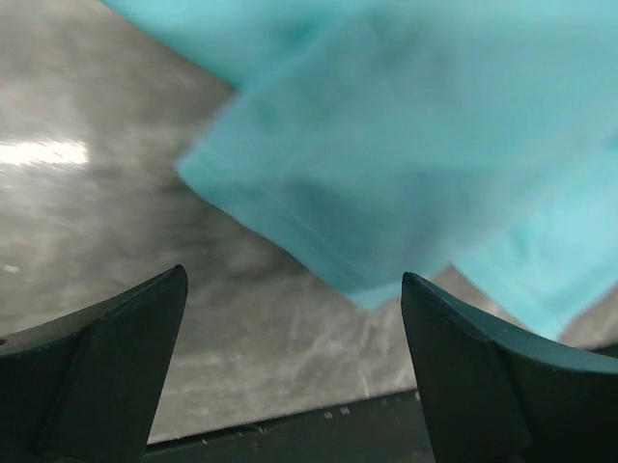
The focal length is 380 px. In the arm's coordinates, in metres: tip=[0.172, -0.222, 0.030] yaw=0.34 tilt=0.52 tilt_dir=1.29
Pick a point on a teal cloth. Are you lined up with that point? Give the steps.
Teal cloth: pixel (415, 135)
Spot straight below the gripper: (279, 252)
Error right in the picture ≈ 0.060 m
Error up in the picture ≈ 0.049 m
Picture right, in the arm's axes = (cos(yaw), sin(yaw)) = (cos(0.34), sin(0.34)) = (0.943, 0.333)
Picture up, in the arm's axes = (-sin(yaw), cos(yaw)) = (-0.333, 0.943)
Move = error right × picture right + error up × picture up = 0.060 × (0.943, 0.333) + 0.049 × (-0.333, 0.943) = (0.040, 0.066) m
Goal = tip + move = (0.172, -0.222) + (0.040, 0.066) = (0.212, -0.156) m
Distance to move = √(0.040² + 0.066²) = 0.077 m
Lined up (within 0.02 m)? 0.077 ≥ 0.02, so no
